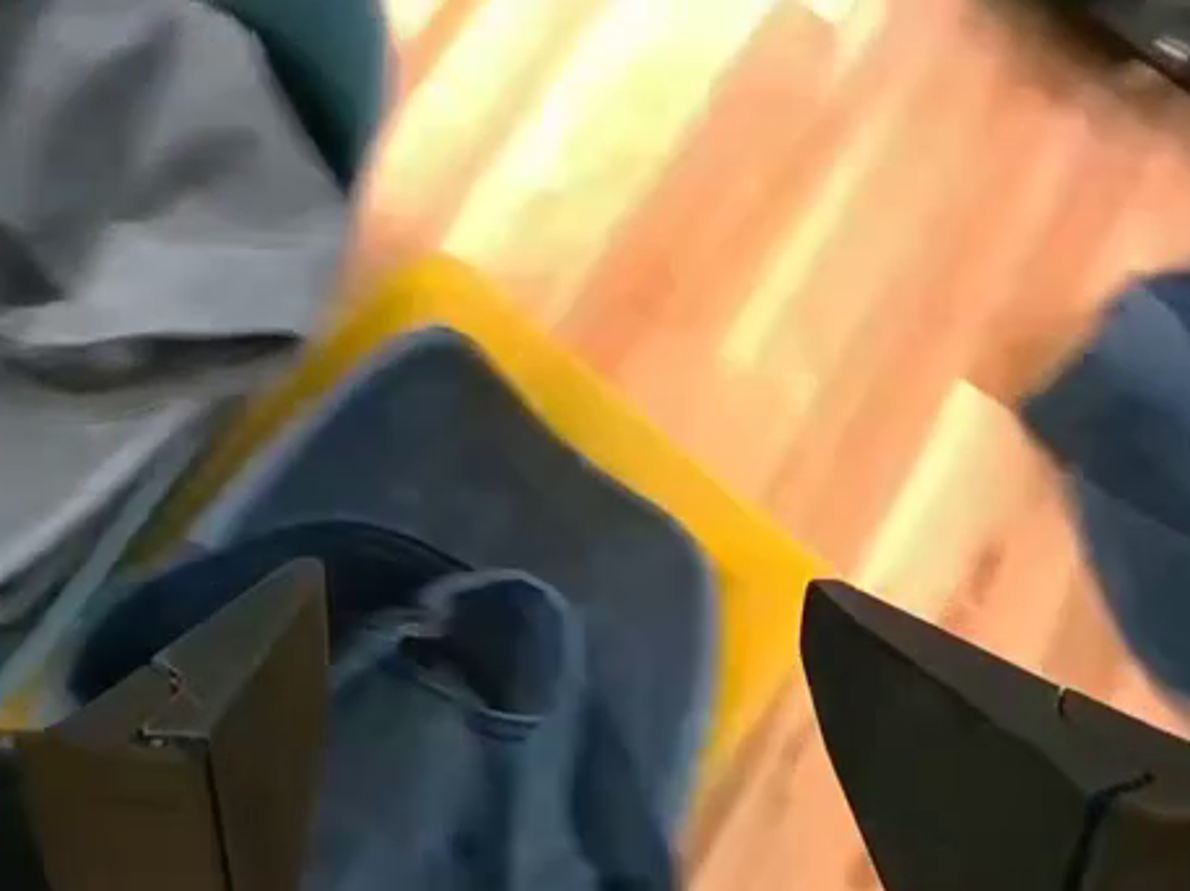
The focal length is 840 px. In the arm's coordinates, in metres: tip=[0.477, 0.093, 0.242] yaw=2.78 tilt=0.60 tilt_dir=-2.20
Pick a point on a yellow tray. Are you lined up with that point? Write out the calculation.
Yellow tray: at (435, 294)
Where the gripper would land if lowered vertically: (484, 652)
Gap right in the image ≈ -0.020 m
Gap up in the image ≈ 0.142 m
Image right, in the arm's axes = (cos(yaw), sin(yaw)) = (cos(2.78), sin(2.78)) = (-0.935, 0.354)
Image up, in the arm's axes = (-sin(yaw), cos(yaw)) = (-0.354, -0.935)
Move = gap right × image right + gap up × image up = -0.020 × (-0.935, 0.354) + 0.142 × (-0.354, -0.935) = (-0.032, -0.140) m
New position = tip + move = (0.477, 0.093) + (-0.032, -0.140) = (0.445, -0.047) m
Distance to move = √((-0.032)² + (-0.140)²) = 0.144 m
Lined up (within 0.02 m)? 0.144 ≥ 0.02, so no
